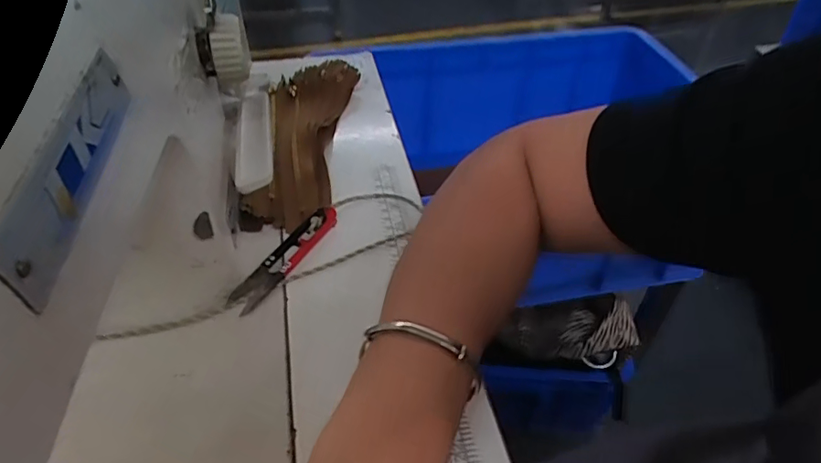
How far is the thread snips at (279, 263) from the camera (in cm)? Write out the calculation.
Edge pixels: (231, 304), (329, 206)
Real size ≈ 9.7 cm
Apparent size = √((329 − 231)² + (304 − 206)²) = 139 px
Focal length ≈ 550 px
Distance from the camera = focal length × real size / apparent size = 550 × 9.7 / 139 = 38.4 cm
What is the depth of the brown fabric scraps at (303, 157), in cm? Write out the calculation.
Edge pixels: (325, 61), (285, 232)
Real size ≈ 15.3 cm
Apparent size = √((325 − 285)² + (232 − 61)²) = 176 px
Distance from the camera = focal length × real size / apparent size = 550 × 15.3 / 176 = 47.8 cm
